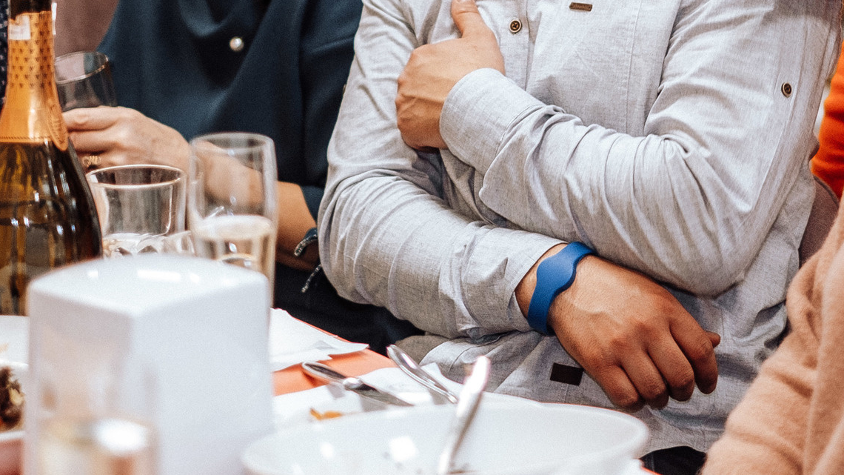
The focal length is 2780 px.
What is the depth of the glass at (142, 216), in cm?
226.1
